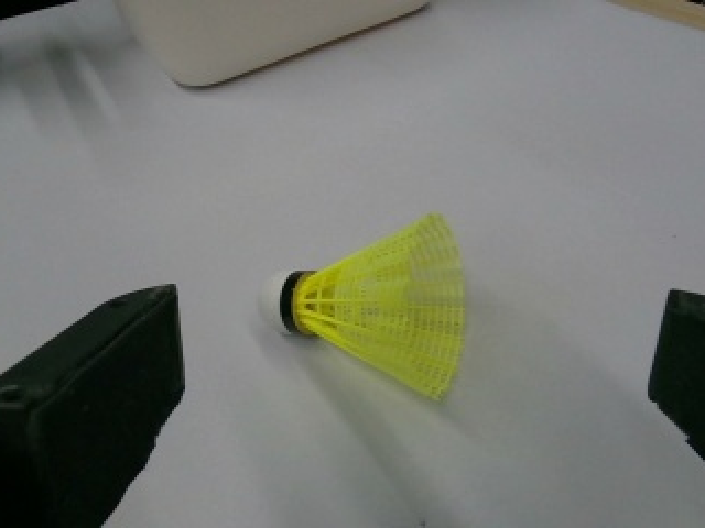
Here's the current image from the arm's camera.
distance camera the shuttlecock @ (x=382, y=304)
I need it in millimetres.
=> ~155 millimetres
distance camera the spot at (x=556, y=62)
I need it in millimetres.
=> ~335 millimetres
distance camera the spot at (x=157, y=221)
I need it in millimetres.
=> ~267 millimetres
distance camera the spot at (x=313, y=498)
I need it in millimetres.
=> ~162 millimetres
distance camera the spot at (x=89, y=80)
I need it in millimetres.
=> ~390 millimetres
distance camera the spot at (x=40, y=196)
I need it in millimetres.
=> ~294 millimetres
